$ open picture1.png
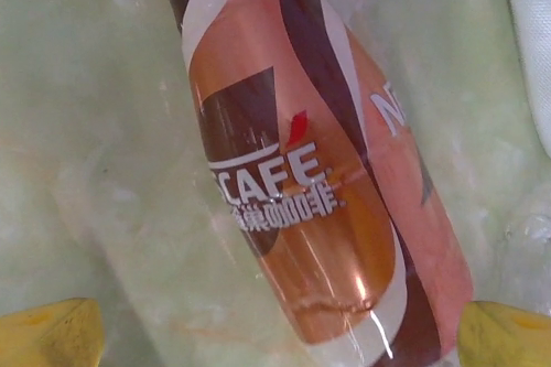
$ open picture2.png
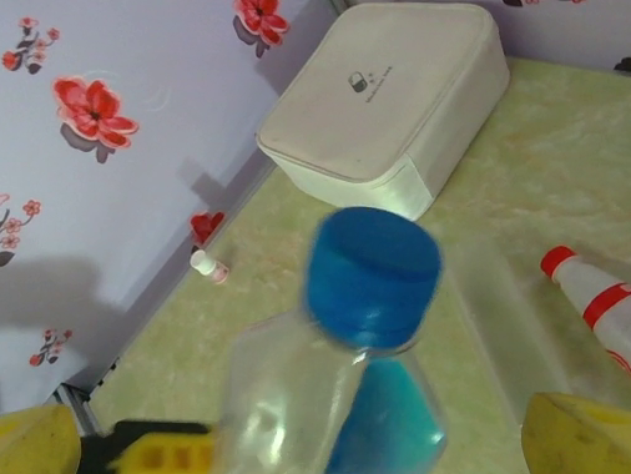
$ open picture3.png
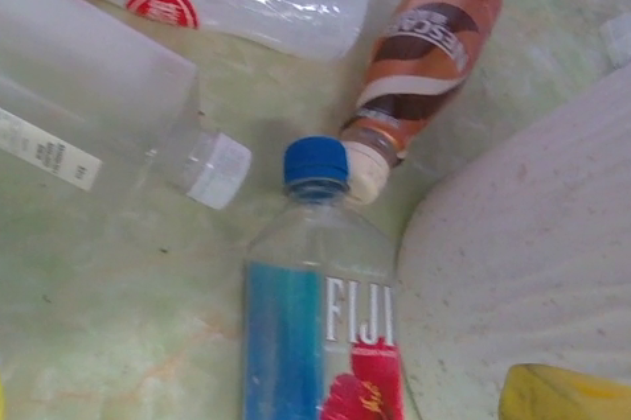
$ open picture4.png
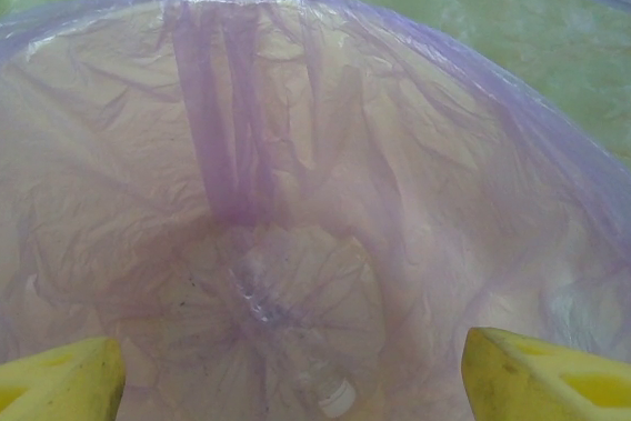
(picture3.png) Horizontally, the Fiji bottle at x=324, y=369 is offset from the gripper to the right.
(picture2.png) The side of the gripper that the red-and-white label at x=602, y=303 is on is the right.
